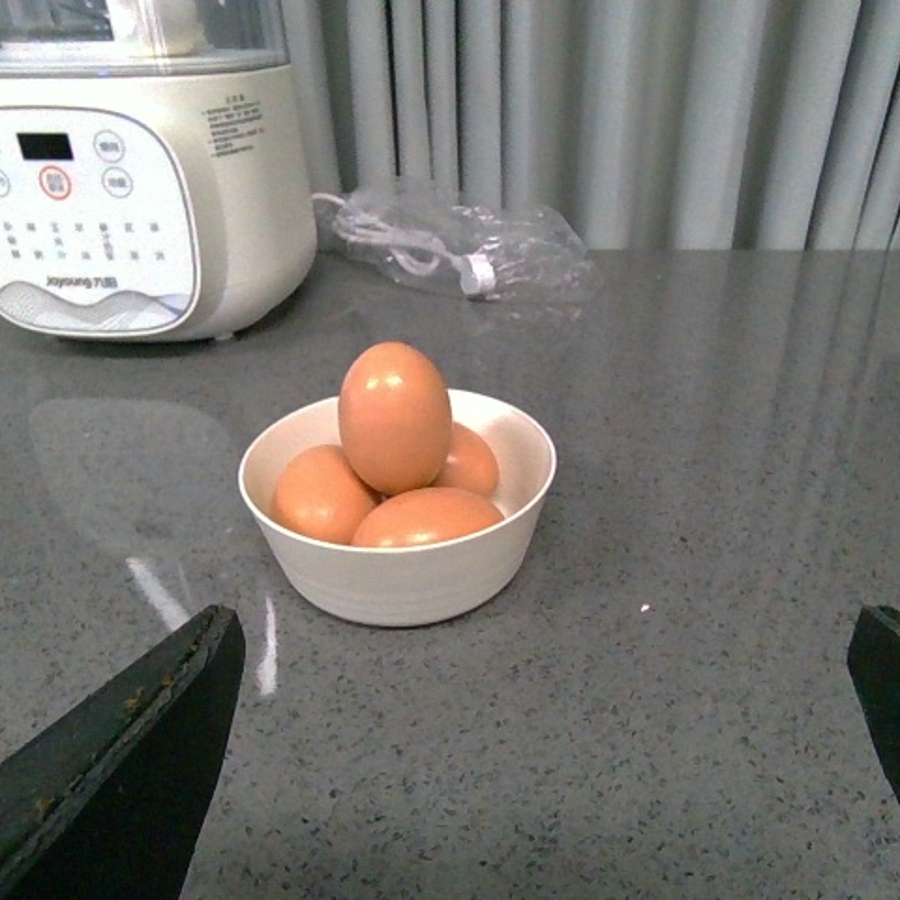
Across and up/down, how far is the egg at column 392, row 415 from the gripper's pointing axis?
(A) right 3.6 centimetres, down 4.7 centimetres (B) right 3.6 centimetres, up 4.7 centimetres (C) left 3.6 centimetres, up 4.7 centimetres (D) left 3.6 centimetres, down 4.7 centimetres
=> (D)
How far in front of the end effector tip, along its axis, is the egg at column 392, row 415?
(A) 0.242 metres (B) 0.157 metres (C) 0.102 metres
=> (B)
